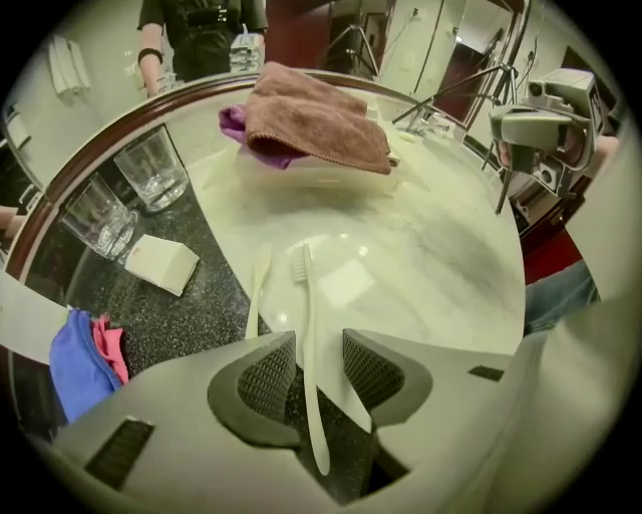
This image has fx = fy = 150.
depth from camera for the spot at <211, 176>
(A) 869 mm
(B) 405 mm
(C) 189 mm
(C) 189 mm

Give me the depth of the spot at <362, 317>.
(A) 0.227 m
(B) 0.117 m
(B) 0.117 m

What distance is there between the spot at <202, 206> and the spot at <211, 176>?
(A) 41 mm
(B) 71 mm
(B) 71 mm

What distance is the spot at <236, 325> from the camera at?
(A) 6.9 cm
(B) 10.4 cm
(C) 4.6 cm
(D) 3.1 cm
(B) 10.4 cm

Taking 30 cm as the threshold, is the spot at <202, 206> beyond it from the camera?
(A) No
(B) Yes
(A) No

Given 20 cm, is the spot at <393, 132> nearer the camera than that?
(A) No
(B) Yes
(A) No

